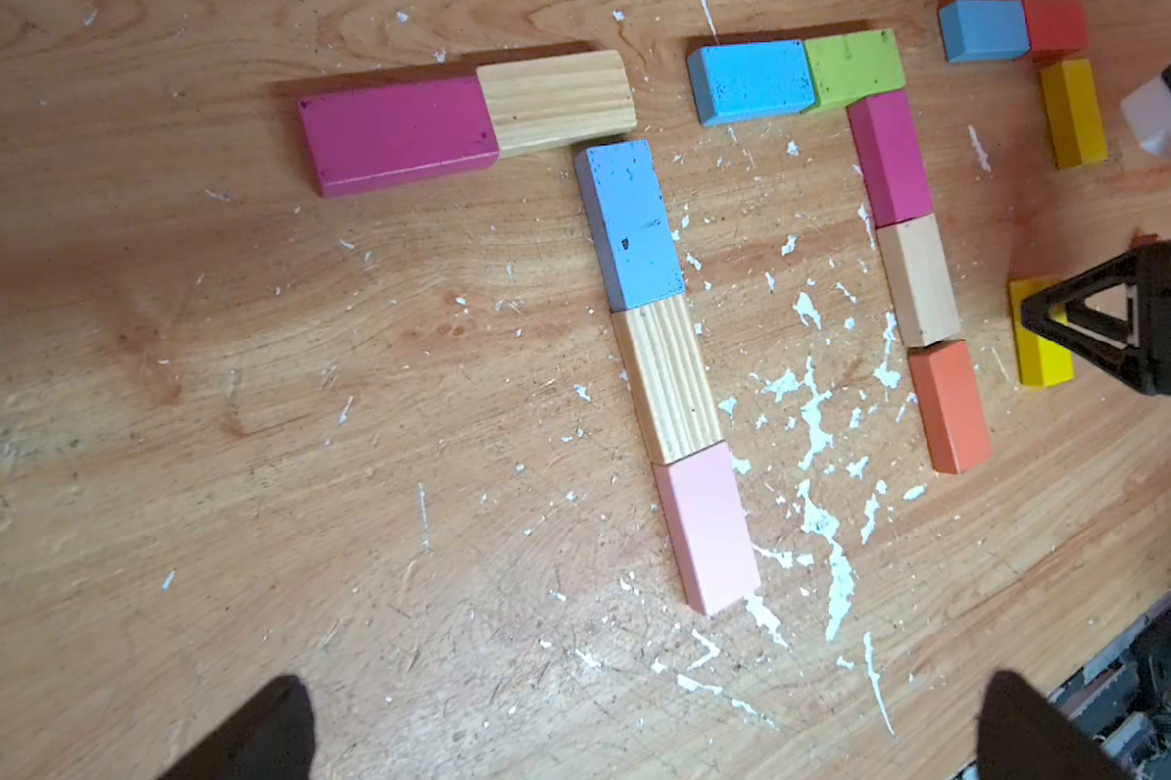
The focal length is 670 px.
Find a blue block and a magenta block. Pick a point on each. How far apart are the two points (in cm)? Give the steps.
Blue block: at (625, 204), depth ≈ 26.1 cm
Magenta block: at (387, 138), depth ≈ 22.2 cm
Gap in the image plane ≈ 7.9 cm
Depth gap = 26.1 - 22.2 = 3.9 cm
Distance = √(gap in the image plane² + depth gap²) = √(7.9² + 3.9²) = 8.8 cm
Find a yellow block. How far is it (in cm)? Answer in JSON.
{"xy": [1073, 113], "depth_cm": 40.3}
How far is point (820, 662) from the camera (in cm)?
30.7
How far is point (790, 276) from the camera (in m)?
0.314
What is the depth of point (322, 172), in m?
0.212
